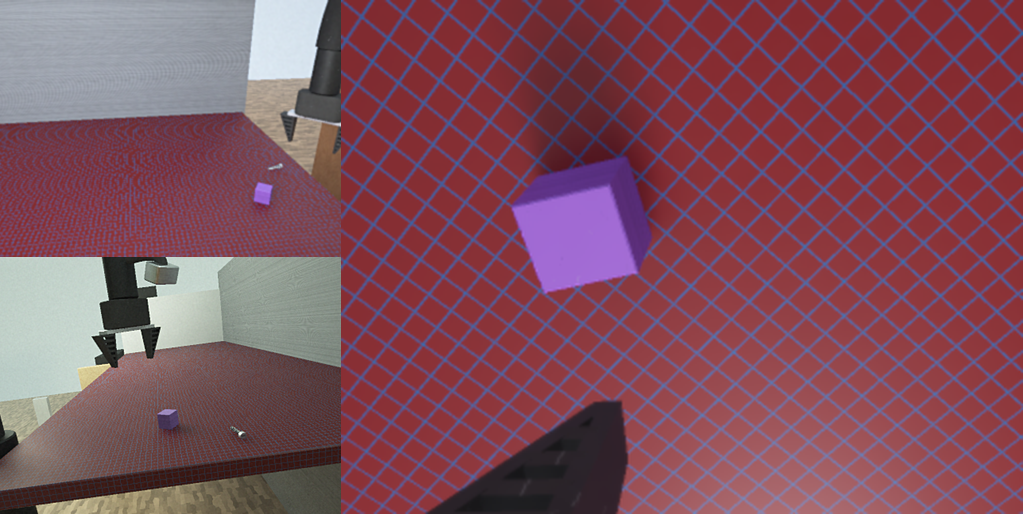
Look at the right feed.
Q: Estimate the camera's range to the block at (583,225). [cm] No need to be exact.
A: It's about 24 cm away.
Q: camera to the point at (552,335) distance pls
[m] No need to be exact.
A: I'd say 0.28 m.
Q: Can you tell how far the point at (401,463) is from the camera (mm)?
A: I'd say 313 mm.
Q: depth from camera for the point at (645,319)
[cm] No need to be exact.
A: I'd estimate 28 cm.
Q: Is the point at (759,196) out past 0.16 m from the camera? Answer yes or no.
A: Yes.
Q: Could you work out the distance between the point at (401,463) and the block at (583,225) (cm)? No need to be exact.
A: I get 14 cm.
